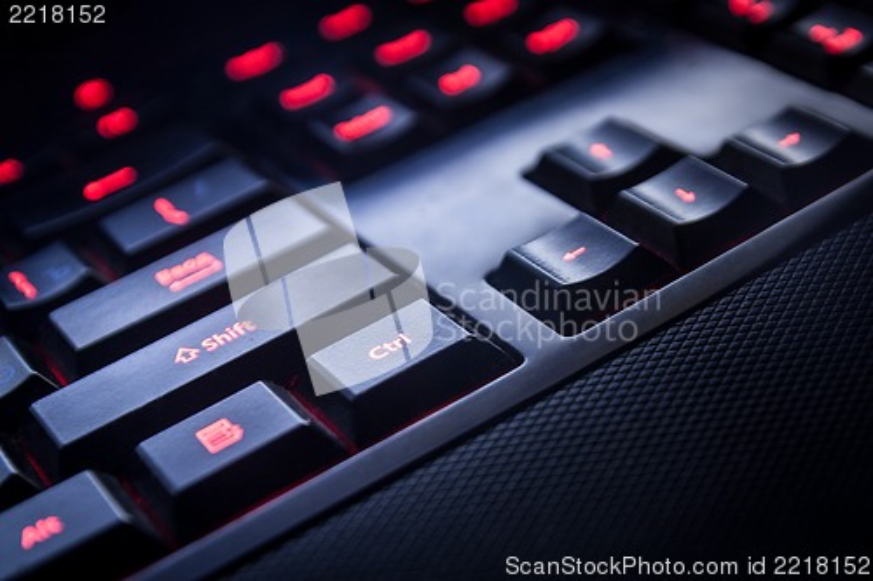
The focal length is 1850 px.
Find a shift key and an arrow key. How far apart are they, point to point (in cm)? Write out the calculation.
Shift key: at (164, 386), depth ~ 20.3 cm
Arrow key: at (577, 274), depth ~ 20.9 cm
Difference in the image plane ~ 4.7 cm
Depth difference = 20.9 - 20.3 = 0.6 cm
Straight-line distance = sqrt(difference in the image plane**2 + depth difference**2) = sqrt(4.7**2 + 0.6**2) = 4.7 cm
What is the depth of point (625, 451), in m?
0.194
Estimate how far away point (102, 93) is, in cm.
24.3
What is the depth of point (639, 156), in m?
0.225
